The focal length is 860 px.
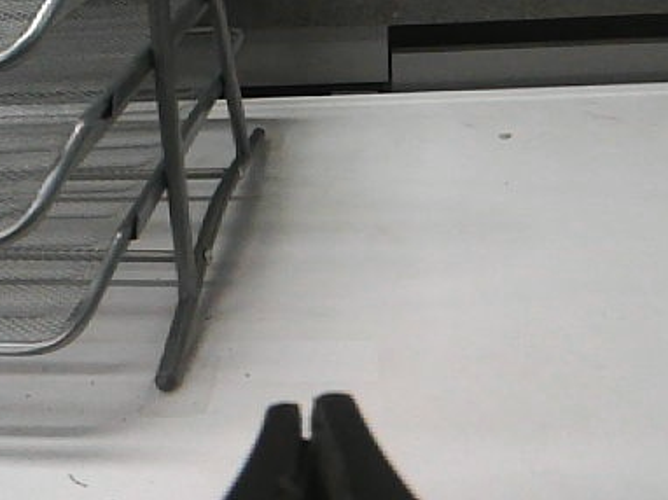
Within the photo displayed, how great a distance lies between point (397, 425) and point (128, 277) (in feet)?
0.62

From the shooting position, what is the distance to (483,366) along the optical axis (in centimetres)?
39.6

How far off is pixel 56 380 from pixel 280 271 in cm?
13.3

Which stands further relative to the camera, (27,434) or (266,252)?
(266,252)

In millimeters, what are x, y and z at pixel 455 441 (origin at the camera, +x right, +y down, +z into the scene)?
(50, 78, 357)

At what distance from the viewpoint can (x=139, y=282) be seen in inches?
18.56

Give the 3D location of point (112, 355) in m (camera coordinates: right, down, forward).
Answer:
(-0.108, 0.052, 0.419)

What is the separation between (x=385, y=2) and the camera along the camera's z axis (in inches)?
25.62

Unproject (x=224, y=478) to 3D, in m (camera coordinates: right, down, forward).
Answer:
(-0.044, 0.092, 0.347)

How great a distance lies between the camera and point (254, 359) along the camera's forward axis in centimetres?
41.1

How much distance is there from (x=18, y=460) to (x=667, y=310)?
0.31 meters

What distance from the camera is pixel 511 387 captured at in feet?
1.26

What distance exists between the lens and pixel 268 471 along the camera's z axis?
0.303 feet

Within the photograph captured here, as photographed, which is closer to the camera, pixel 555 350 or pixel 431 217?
pixel 555 350

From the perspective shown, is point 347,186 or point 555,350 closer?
point 555,350

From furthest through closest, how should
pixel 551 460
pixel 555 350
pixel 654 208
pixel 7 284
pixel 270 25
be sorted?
pixel 270 25
pixel 654 208
pixel 7 284
pixel 555 350
pixel 551 460

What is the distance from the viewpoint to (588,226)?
49.7cm

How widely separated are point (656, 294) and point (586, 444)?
11.7 cm

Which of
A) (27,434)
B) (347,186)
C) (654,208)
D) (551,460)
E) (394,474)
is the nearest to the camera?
(394,474)

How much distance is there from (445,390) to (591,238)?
0.15m

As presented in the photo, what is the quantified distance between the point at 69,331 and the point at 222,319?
10.1 centimetres

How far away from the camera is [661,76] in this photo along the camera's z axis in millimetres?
667

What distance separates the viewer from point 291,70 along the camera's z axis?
690 millimetres
